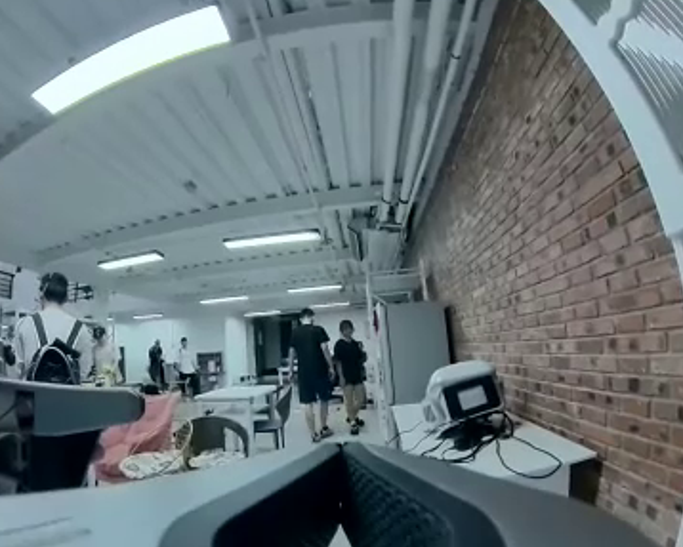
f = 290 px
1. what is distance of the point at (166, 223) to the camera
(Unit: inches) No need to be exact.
About 125 inches from the camera.
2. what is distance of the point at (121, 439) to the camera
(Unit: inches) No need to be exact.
About 69 inches from the camera.
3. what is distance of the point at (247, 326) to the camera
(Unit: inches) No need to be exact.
About 164 inches from the camera.
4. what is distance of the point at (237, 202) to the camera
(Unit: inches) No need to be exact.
About 123 inches from the camera.
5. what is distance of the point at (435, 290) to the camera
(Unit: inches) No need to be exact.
About 104 inches from the camera.
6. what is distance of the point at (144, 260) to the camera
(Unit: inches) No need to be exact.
About 135 inches from the camera.
